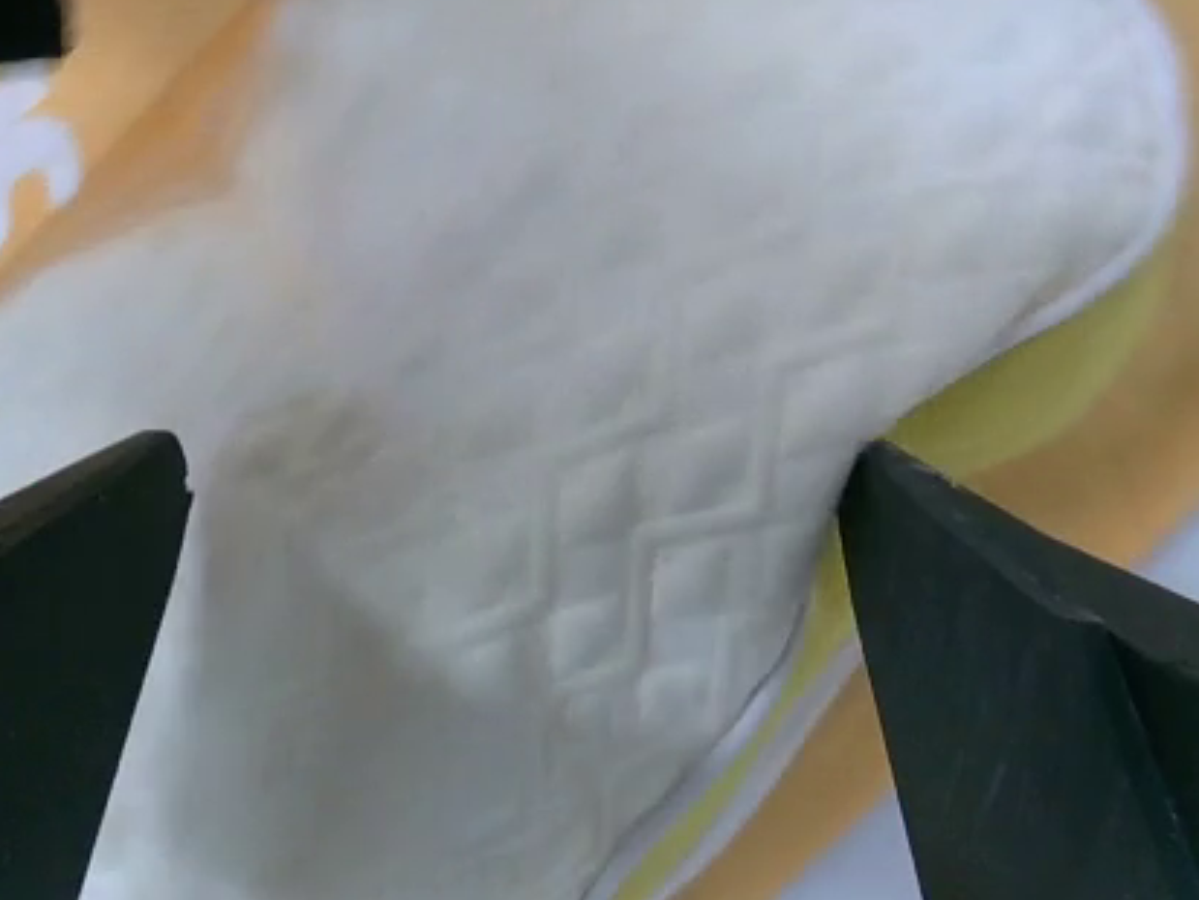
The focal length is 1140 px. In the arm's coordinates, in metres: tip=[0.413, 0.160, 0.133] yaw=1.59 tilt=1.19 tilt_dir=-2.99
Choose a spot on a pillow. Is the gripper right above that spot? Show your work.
Pillow: pixel (701, 210)
Where the gripper would land: (530, 470)
Gap right in the picture ≈ 0.025 m
Gap up in the picture ≈ 0.037 m
Picture right, in the arm's axes = (cos(yaw), sin(yaw)) = (cos(1.59), sin(1.59)) = (-0.019, 1.000)
Picture up, in the arm's axes = (-sin(yaw), cos(yaw)) = (-1.000, -0.019)
Move = gap right × picture right + gap up × picture up = 0.025 × (-0.019, 1.000) + 0.037 × (-1.000, -0.019) = (-0.037, 0.024) m
New position = tip + move = (0.413, 0.160) + (-0.037, 0.024) = (0.376, 0.184) m
Distance to move = √((-0.037)² + 0.024²) = 0.044 m
Lined up (within 0.02 m)? 0.044 ≥ 0.02, so no
